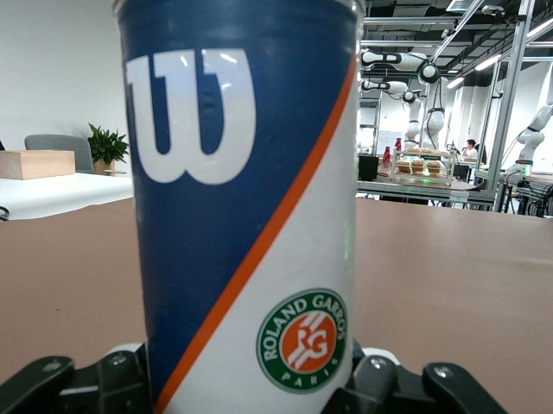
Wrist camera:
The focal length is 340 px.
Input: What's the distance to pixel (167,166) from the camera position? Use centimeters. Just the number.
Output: 7.3
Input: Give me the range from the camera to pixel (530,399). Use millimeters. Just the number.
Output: 243
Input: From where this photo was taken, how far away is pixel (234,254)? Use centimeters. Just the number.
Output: 7.3
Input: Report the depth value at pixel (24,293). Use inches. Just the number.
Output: 13.8
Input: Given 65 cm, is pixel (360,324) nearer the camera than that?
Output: yep
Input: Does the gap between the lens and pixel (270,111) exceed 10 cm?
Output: nope
